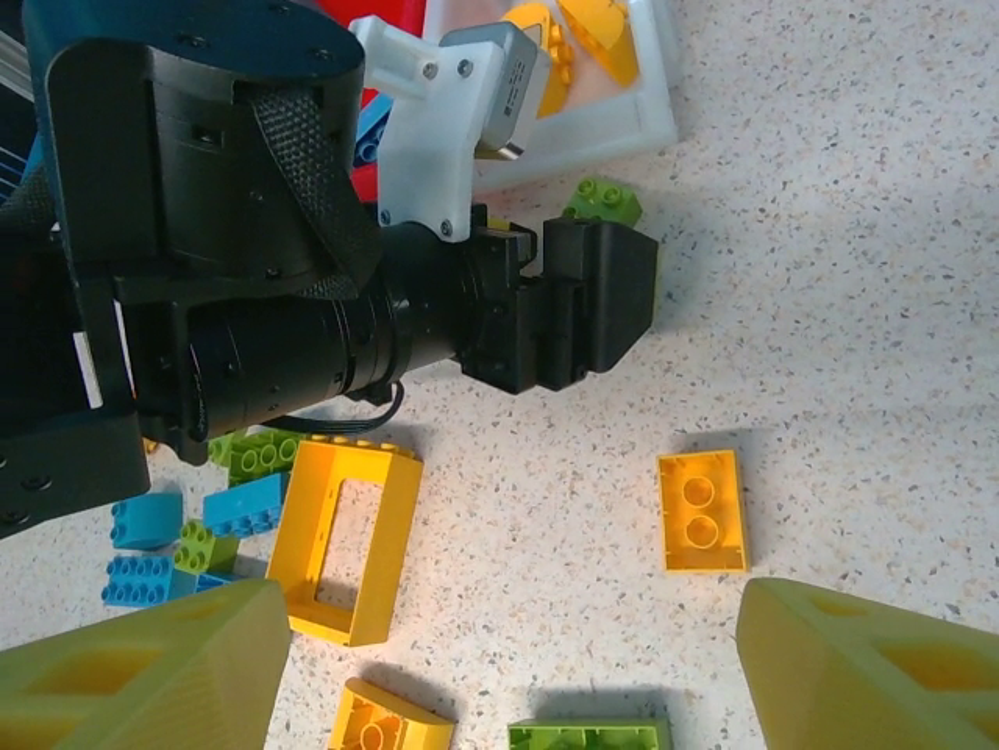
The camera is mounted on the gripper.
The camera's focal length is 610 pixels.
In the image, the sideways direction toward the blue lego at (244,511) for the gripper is left.
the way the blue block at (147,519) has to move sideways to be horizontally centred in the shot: right.
